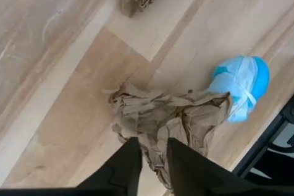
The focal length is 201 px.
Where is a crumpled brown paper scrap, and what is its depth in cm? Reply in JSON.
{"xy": [162, 116], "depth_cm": 13.8}
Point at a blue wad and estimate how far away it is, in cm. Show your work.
Pixel: (243, 85)
Edges: (215, 68), (258, 99)
Size in the image = sqrt((258 - 215)**2 + (99 - 68)**2) = 53 px
True size ~ 4.1 cm
Distance from the camera = focal length * true size / size in the image = 201 * 4.1 / 53 = 15.5 cm
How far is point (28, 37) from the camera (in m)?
0.133
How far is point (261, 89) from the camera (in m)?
0.152
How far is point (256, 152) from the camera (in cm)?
20.9
